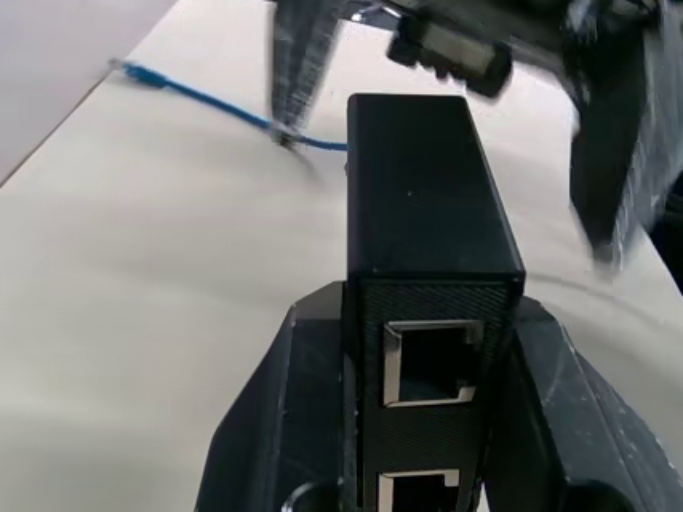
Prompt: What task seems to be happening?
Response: Handling a network device, perhaps to plug in a cable.

Prompt: Depth of the surface at (426, 162) from the viewer in cm?
Response: about 8.7cm

Prompt: i need the depth for the box at pixel (431, 189)
Give it in cm.
Response: about 8.2cm

Prompt: How far does the camera sit from the surface at (363, 301) in cm?
Response: about 7.0cm

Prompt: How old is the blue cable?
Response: Can't tell from the photo.

Prompt: What's the camera's distance to the surface at (643, 461) in cm?
Response: about 6.2cm

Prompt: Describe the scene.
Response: A dark gripper holds a black box-shaped device with metal-framed ports above a pale surface. A blue cable lies behind it, and another gripper, partly blurred, reaches in from the top.

